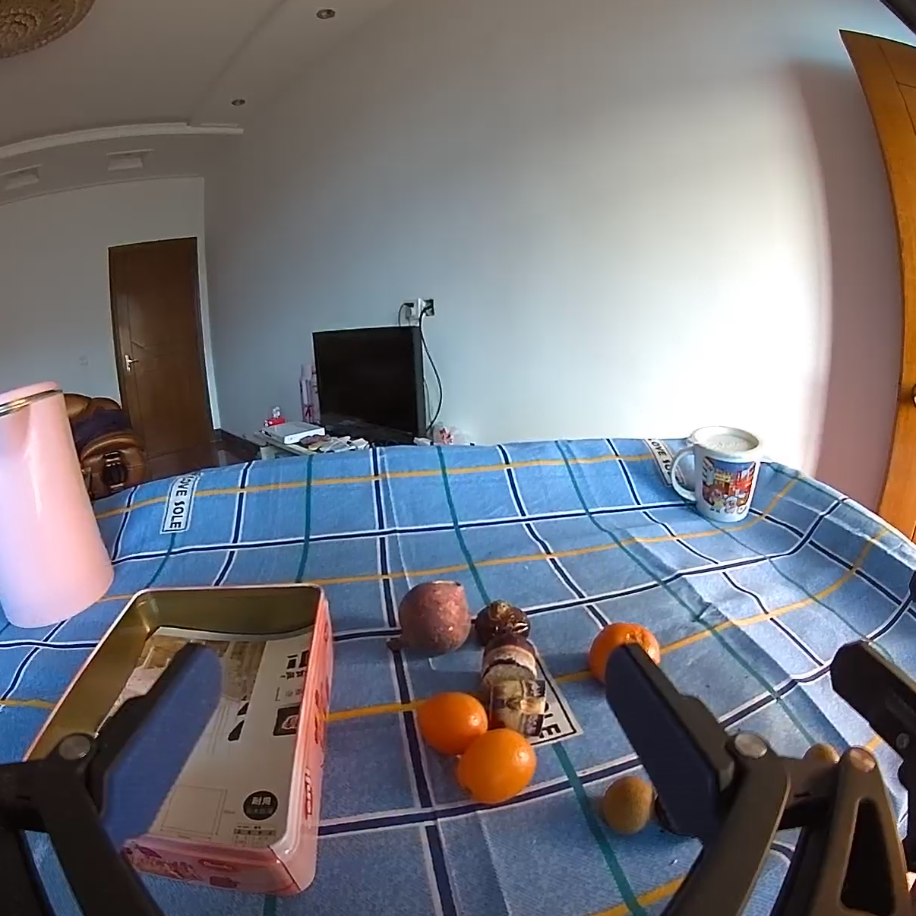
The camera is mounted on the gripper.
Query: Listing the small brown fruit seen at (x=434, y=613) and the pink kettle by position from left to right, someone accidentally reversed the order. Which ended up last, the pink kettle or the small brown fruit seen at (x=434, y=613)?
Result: the pink kettle
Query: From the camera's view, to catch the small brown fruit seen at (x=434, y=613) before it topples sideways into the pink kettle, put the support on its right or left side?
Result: left
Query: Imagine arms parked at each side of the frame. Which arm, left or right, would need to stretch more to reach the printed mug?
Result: left
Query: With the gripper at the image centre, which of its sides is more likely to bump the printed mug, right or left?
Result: right
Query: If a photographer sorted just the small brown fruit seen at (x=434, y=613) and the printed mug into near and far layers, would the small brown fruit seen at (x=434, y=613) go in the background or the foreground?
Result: the foreground
